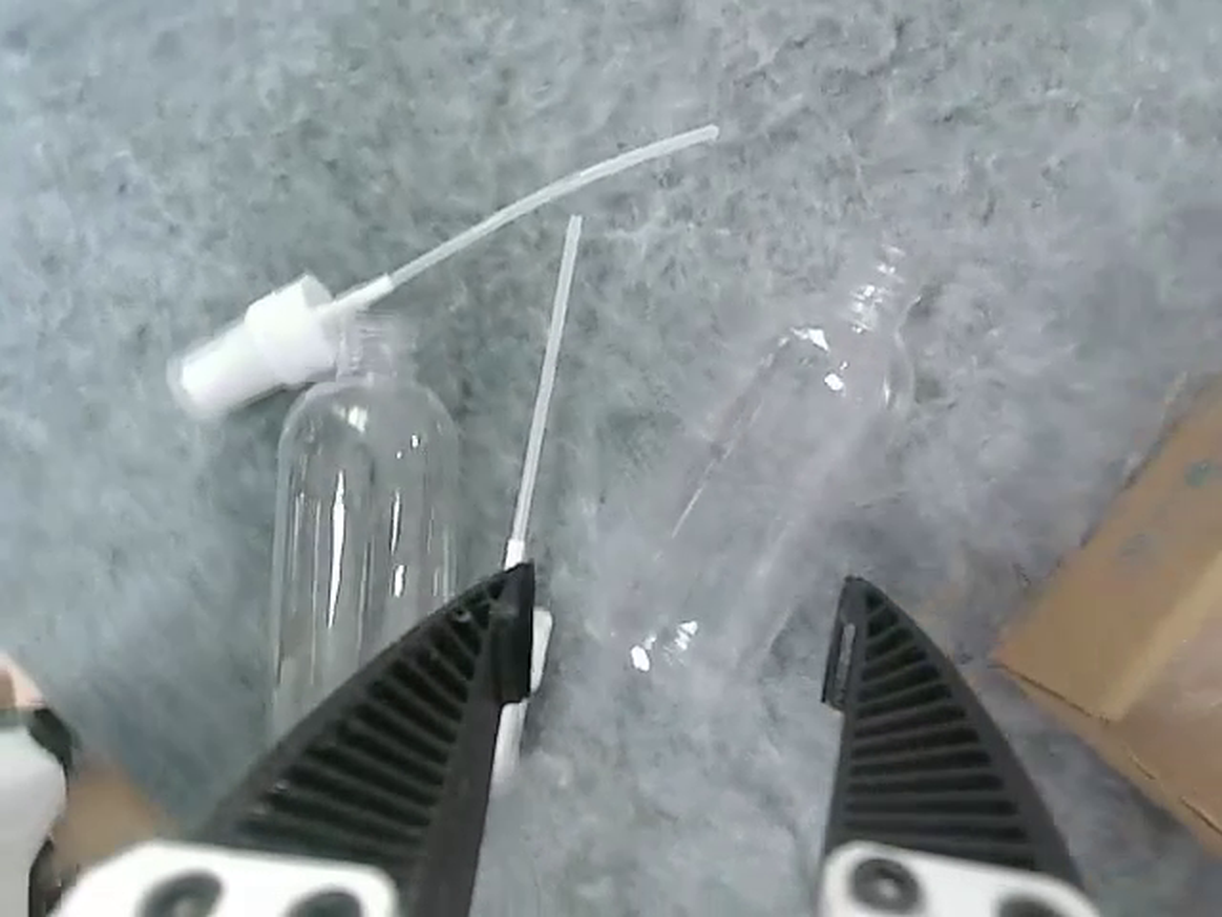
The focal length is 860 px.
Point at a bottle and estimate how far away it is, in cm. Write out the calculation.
Location: (363, 564)
Edge pixels: (275, 525), (453, 531)
Apparent span = √((453 − 275)² + (531 − 525)²) = 178 px
Actual span ≈ 4.4 cm
Distance from the camera = focal length × actual span / apparent span = 860 × 4.4 / 178 = 21.3 cm
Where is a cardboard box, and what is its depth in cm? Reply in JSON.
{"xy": [1117, 648], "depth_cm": 18.0}
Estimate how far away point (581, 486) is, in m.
0.228
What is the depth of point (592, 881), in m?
0.225
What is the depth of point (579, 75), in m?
0.234
